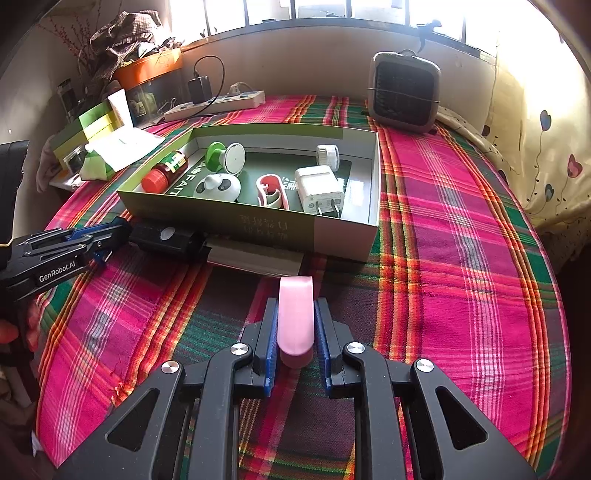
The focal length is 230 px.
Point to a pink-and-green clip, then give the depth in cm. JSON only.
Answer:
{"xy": [272, 192], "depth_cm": 19.1}

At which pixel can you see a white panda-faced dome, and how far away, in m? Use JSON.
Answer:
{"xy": [218, 187], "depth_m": 0.181}

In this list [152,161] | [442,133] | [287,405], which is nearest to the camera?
[287,405]

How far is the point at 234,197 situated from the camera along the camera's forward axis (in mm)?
184

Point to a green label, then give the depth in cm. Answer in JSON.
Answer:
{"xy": [164, 172], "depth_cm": 20.5}

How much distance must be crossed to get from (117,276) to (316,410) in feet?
0.607

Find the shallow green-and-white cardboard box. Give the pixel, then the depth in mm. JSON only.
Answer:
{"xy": [344, 229], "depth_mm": 132}

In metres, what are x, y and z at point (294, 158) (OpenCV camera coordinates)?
(0.001, -0.099, 0.239)

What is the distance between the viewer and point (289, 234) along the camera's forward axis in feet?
0.486

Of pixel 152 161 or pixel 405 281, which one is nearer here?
pixel 405 281

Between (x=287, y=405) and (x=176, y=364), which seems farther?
(x=287, y=405)

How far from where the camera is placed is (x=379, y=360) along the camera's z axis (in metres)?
0.071

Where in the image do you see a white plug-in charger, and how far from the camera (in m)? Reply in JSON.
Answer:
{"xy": [320, 188], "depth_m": 0.169}

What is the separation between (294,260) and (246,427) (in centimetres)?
10.3

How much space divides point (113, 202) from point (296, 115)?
331 mm

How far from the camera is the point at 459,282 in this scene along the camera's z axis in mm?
132

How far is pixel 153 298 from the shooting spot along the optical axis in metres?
0.140

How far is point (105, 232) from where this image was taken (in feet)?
0.496

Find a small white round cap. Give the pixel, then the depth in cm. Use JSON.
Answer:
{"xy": [328, 155], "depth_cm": 19.7}

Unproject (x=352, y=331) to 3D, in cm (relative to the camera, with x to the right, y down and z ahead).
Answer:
(3.3, 4.7, 12.1)

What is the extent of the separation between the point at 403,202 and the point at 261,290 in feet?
0.479

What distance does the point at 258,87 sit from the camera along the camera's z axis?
20.33 inches

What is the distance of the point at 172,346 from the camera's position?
0.386 feet
